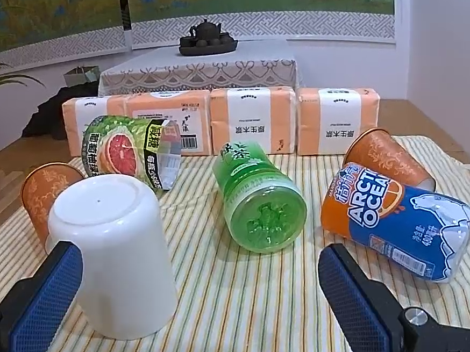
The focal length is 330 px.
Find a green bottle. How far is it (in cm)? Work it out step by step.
Position in the image: (257, 201)
Edges: (223, 204), (296, 187)
Span in pixels = √((296 − 223)² + (204 − 187)²) = 75 px
True span ≈ 6.0 cm
Distance from the camera = focal length × true span ÷ span in pixels = 330 × 6.0 ÷ 75 = 26.4 cm
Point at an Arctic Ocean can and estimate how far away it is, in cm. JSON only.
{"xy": [399, 231], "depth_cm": 20.4}
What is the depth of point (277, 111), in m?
0.417
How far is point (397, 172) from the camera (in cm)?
26.8
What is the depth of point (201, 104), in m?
0.427
